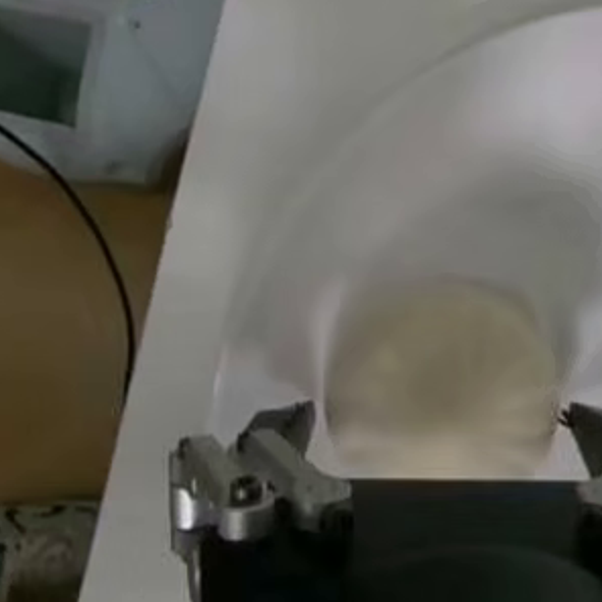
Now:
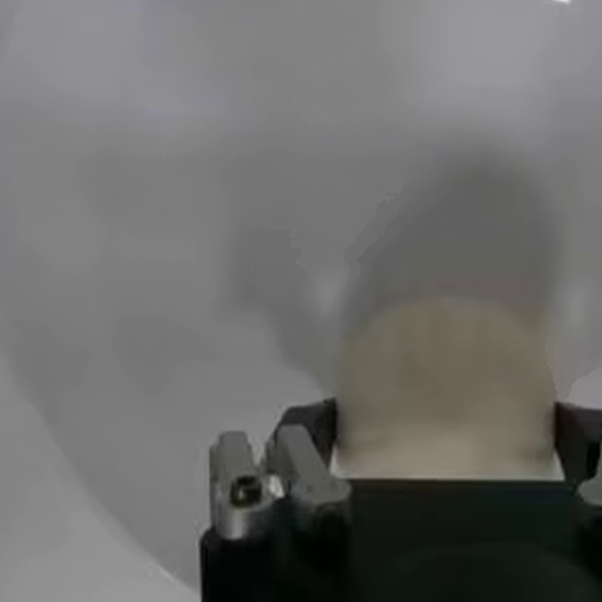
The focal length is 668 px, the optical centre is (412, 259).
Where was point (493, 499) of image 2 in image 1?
on the gripper
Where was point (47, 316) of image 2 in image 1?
hidden
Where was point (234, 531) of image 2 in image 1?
on the gripper
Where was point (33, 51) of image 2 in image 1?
[262, 286]
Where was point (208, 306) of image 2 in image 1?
hidden
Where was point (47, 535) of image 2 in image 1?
out of view
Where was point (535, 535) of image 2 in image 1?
on the gripper
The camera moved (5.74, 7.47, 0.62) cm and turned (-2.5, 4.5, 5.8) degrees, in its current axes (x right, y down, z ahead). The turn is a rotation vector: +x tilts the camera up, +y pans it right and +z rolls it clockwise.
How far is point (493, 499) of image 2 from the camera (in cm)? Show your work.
Same point in image 1: it moves with the camera, so can't triangulate
Depth ≈ 15.9 cm
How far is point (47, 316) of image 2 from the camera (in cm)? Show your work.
Same point in image 1: hidden, so can't triangulate
Depth ≈ 22.9 cm
